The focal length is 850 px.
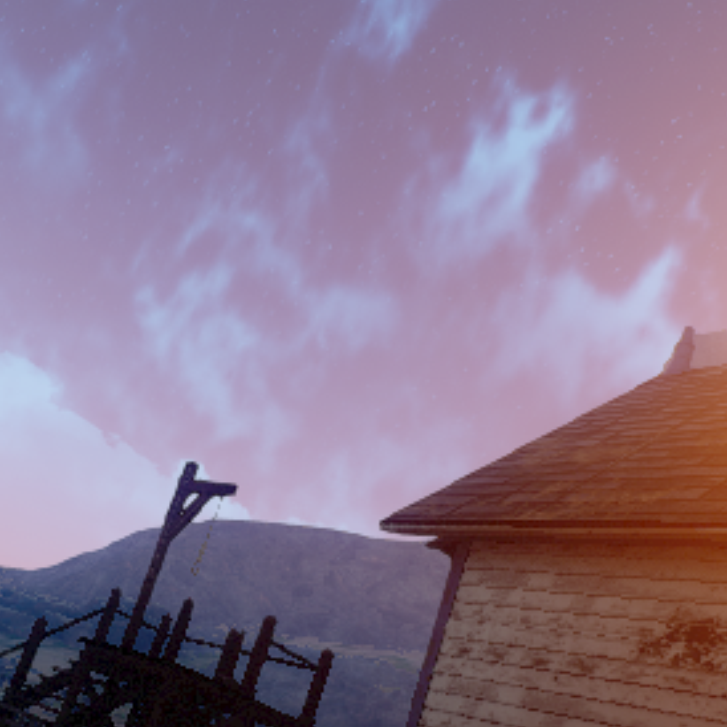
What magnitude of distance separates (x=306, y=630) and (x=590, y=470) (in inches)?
2381

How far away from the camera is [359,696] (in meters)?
50.0

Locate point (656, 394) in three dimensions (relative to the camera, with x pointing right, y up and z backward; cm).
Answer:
(444, -69, -1471)

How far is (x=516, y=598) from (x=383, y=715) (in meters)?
42.1

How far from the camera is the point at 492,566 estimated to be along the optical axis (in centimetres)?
994

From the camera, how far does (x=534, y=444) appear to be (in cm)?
1308

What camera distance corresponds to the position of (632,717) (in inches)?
315

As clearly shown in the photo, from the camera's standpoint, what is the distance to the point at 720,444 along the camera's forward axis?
10756mm

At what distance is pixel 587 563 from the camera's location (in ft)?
30.4

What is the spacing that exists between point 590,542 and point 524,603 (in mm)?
930

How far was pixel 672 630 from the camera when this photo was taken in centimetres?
832

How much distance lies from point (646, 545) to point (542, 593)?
1.13 meters

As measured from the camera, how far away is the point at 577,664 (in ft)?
28.3

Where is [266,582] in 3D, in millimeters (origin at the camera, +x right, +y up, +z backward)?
(-8732, -20022, -74874)

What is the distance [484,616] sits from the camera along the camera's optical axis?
962cm

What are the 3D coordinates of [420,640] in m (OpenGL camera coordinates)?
(4.62, -22.68, -67.87)
